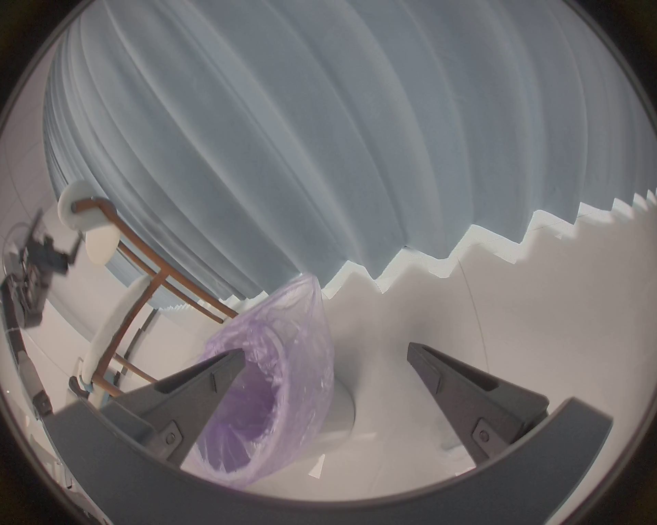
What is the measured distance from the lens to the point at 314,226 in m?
0.475

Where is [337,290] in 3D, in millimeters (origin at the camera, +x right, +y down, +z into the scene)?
(30, 87, 559)

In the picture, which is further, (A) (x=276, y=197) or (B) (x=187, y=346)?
(B) (x=187, y=346)

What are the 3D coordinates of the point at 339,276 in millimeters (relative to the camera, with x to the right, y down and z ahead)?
(40, 46, 577)

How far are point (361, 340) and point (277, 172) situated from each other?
1.475 feet

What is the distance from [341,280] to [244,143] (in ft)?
1.536

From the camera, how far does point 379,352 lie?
365 millimetres

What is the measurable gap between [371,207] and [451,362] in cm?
35.0

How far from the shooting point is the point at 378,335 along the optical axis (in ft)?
1.293

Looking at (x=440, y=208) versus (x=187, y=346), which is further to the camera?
(x=187, y=346)

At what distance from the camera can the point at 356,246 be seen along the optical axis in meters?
0.408

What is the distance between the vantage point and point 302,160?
0.941 feet

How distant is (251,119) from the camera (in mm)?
307

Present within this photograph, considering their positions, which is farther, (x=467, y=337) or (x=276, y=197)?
(x=276, y=197)

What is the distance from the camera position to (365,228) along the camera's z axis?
38.7cm

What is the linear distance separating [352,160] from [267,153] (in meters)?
0.200

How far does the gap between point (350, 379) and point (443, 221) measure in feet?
1.316

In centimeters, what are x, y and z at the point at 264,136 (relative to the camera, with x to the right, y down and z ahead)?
(-14.3, -28.5, 33.5)

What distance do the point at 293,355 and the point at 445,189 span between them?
1.233ft

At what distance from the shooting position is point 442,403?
0.192 ft

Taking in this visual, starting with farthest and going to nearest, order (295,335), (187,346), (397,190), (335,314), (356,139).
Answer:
1. (187,346)
2. (335,314)
3. (397,190)
4. (356,139)
5. (295,335)

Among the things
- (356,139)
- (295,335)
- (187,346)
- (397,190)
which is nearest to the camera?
(295,335)

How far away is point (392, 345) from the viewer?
0.360 metres
